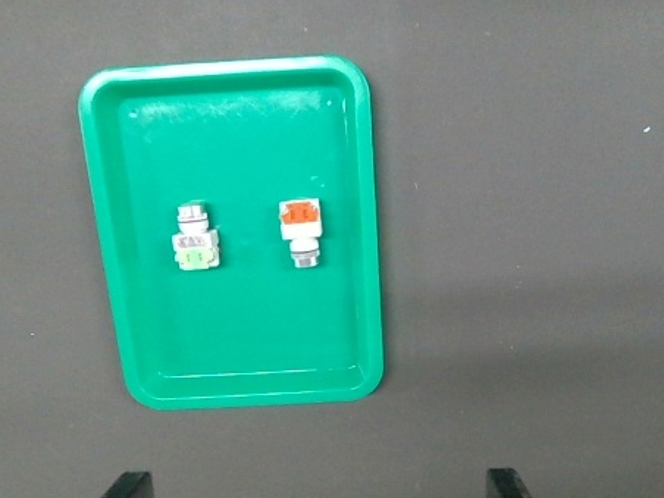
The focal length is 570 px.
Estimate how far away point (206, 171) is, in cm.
55.1
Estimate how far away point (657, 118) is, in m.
0.538
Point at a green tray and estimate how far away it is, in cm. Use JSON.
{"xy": [238, 138], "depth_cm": 54.3}
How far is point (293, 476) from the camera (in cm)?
63.6
